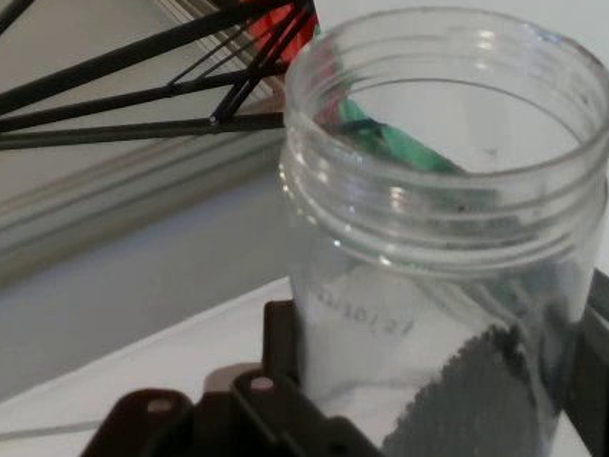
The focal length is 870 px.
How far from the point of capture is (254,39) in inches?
50.18

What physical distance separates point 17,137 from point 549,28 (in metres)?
0.572

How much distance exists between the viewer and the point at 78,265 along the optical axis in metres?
1.079

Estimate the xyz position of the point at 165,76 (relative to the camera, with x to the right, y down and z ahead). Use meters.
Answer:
(-0.249, -0.273, 1.540)

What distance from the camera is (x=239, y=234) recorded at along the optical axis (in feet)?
3.404

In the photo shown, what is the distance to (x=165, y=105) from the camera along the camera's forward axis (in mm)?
1353

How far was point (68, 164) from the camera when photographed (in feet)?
4.248

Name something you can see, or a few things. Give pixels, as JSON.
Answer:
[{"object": "jar", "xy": [448, 237]}]

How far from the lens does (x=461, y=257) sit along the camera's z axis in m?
0.140

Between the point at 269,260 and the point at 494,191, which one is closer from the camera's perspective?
the point at 494,191

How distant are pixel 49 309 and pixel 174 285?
0.507 ft

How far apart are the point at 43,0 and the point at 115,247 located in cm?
142.5

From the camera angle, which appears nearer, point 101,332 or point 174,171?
point 101,332

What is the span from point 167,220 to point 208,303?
214mm

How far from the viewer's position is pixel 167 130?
822 millimetres

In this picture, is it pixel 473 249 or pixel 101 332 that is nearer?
pixel 473 249

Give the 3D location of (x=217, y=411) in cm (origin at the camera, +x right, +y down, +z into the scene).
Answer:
(-1.5, 3.1, 14.7)

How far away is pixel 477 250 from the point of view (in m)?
0.139
